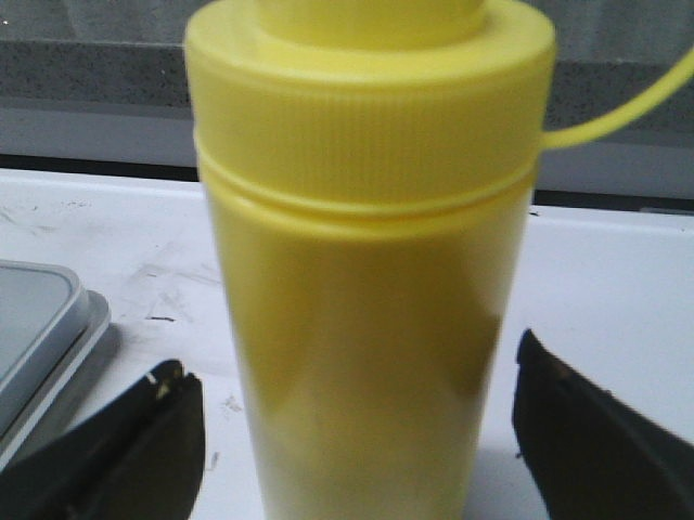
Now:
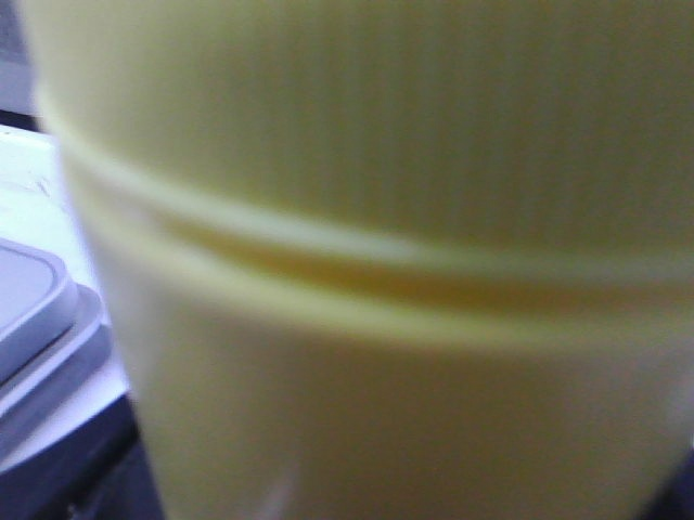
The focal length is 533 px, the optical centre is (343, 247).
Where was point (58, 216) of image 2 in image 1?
[32, 243]
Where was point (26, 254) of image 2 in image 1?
[38, 273]
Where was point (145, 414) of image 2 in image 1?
on the gripper
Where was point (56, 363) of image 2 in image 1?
[85, 354]
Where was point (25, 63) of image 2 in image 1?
out of view
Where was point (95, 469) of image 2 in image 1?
on the gripper
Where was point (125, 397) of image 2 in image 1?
on the gripper
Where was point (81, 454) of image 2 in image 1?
on the gripper
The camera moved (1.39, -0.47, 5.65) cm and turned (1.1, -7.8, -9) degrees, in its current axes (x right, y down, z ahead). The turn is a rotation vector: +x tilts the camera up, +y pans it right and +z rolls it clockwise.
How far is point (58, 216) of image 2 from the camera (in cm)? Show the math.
In image 1: (32, 243)
Lens distortion: small
Corrected for the turn = (32, 243) rotated by (-1.1, 7.8, 9) degrees = (126, 213)
Shift in x = 126 - 58 = 68 px
Pixels from centre = 126 - 343 = -217 px
Depth = (focal length × move right - pixels from centre × move ahead) / shift = (533 × 1.39 - (-217) × 5.65) / 68 = (740.87 - (-1226.05)) / 68 = 1966.92 / 68 = 28.9 cm
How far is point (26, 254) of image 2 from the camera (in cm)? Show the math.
In image 1: (38, 273)
Lens distortion: small
Corrected for the turn = (38, 273) rotated by (-1.1, 7.8, 9) degrees = (127, 242)
Shift in x = 127 - 26 = 101 px
Pixels from centre = 127 - 343 = -216 px
Depth = (focal length × move right - pixels from centre × move ahead) / shift = (533 × 1.39 - (-216) × 5.65) / 101 = (740.87 - (-1220.4)) / 101 = 1961.27 / 101 = 19.4 cm
